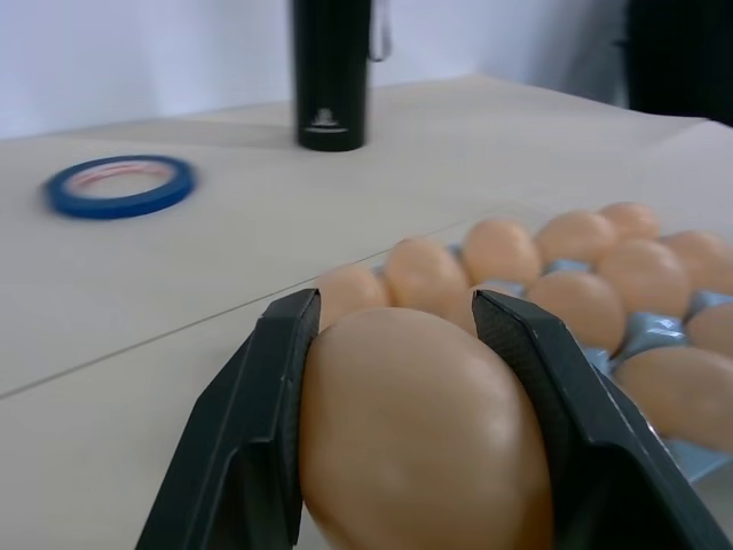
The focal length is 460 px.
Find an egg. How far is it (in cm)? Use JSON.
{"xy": [424, 437], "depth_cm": 6.5}
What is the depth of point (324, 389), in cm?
7.5
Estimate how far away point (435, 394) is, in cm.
6.9
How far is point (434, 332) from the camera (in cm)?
8.0
